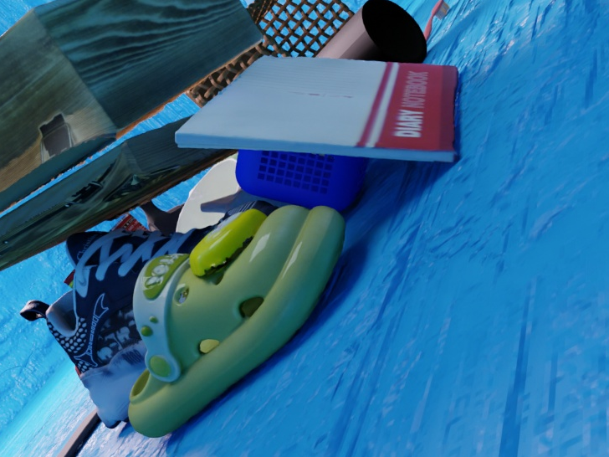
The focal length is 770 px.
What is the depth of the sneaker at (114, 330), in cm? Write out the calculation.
Edge pixels: (208, 225), (115, 427)
Real size across the view ≈ 16.5 cm
Apparent size = √((208 - 115)² + (427 - 225)²) = 222 px
Distance = focal length × real size / apparent size = 770 × 16.5 / 222 = 57.2 cm
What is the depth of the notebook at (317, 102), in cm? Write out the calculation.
Edge pixels: (174, 134), (456, 150)
Real size across the view ≈ 18.3 cm
Apparent size = √((456 - 174)² + (150 - 134)²) = 282 px
Distance = focal length × real size / apparent size = 770 × 18.3 / 282 = 50.0 cm
